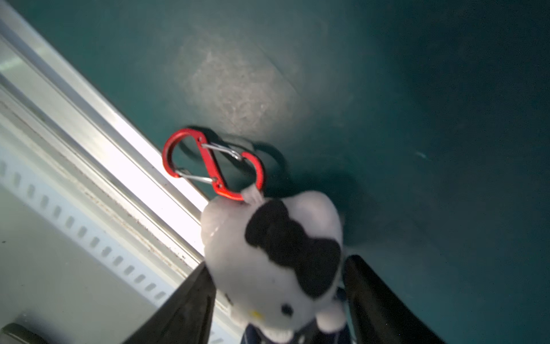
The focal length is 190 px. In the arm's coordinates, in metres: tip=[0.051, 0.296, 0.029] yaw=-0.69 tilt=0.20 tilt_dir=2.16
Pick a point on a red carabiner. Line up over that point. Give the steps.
Red carabiner: at (207, 147)
Going straight down, the gripper lands at: (276, 270)
Error right in the picture: about -0.037 m
Error up in the picture: about 0.053 m
Picture right, in the arm's axes = (cos(yaw), sin(yaw)) = (cos(-0.69), sin(-0.69)) = (0.771, -0.637)
Picture up, in the arm's axes = (-sin(yaw), cos(yaw)) = (0.637, 0.771)
Move = error right * picture right + error up * picture up = -0.037 * (0.771, -0.637) + 0.053 * (0.637, 0.771) = (0.005, 0.064) m
Target = tip + move = (0.051, 0.296) + (0.005, 0.064) = (0.056, 0.360) m
Distance to move = sqrt(0.005^2 + 0.064^2) = 0.064 m
Lined up before the move (within 0.02 m)? 0.064 >= 0.02, so no
